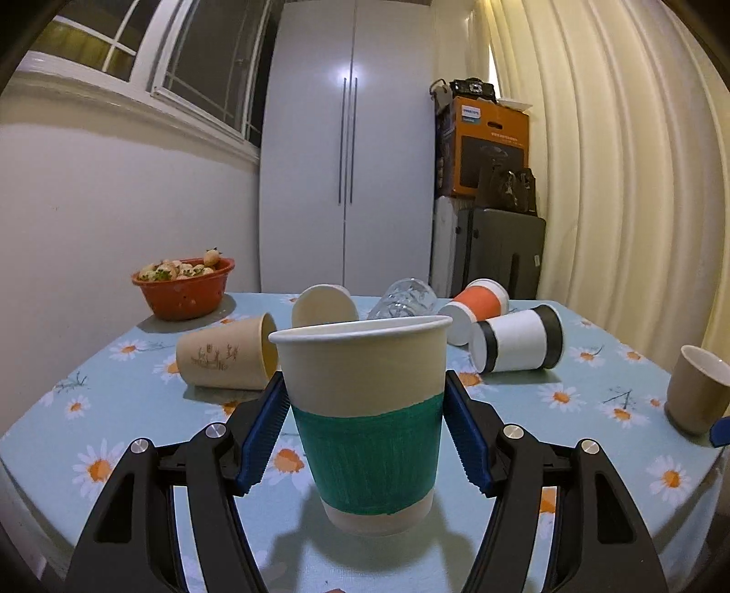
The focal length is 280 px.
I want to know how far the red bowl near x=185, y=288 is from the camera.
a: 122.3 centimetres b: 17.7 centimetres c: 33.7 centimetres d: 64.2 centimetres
c
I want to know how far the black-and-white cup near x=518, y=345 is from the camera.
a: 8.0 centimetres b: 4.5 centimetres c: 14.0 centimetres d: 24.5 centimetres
d
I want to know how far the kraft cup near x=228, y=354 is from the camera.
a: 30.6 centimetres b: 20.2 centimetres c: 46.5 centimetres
b
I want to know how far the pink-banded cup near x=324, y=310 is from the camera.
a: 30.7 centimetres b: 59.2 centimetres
a
